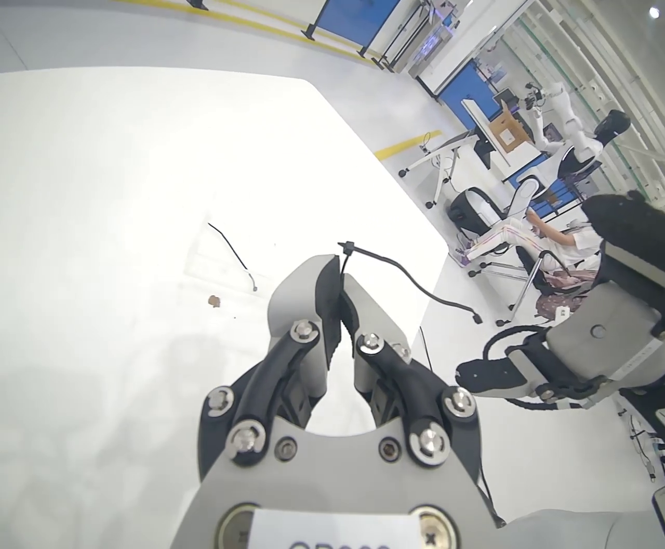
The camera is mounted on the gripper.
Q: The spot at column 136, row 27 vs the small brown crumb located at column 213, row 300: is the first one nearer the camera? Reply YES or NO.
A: NO
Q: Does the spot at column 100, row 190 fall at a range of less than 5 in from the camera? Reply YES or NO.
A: NO
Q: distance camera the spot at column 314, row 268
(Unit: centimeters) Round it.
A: 10 cm from the camera.
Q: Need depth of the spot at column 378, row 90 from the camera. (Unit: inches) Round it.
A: That's 128 in.
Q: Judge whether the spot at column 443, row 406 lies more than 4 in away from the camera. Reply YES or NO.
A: NO
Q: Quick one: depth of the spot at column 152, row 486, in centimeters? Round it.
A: Maybe 17 cm.
